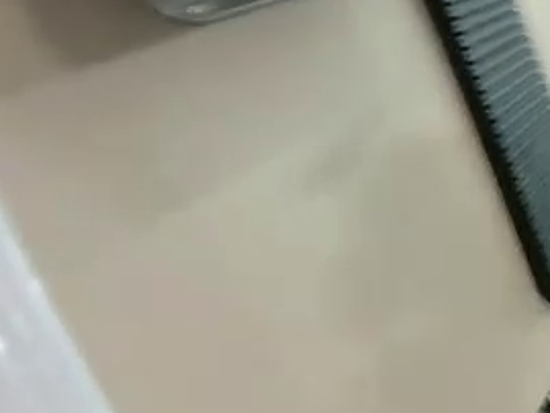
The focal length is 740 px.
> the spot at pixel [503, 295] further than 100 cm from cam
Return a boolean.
False
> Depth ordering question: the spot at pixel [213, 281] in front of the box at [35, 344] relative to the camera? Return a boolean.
False
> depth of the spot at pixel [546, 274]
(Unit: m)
0.735 m
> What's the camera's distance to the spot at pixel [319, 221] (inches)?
20.9 in
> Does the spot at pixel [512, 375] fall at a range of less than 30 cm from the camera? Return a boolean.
False
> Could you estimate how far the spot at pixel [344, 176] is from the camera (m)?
0.561 m
